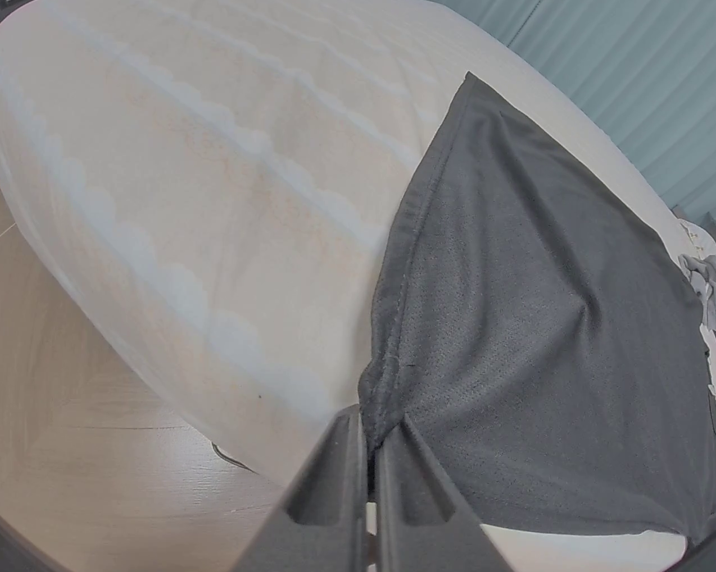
> Which of these is closer to the viewer: point column 554, row 148 or point column 540, row 67?
point column 554, row 148
> What's the depth of point column 462, row 423 in this frame? Give it in inches.
4.3 inches
> Of point column 581, row 94 and point column 495, row 175, which has the smaller depth?
point column 495, row 175
> distance from camera to point column 519, row 354? Give it in inches.
5.2 inches
> need distance point column 540, row 67 to point column 462, row 423
Give it in inches.
67.0 inches
> What's the depth to point column 379, row 262? Give it in inches.
5.2 inches
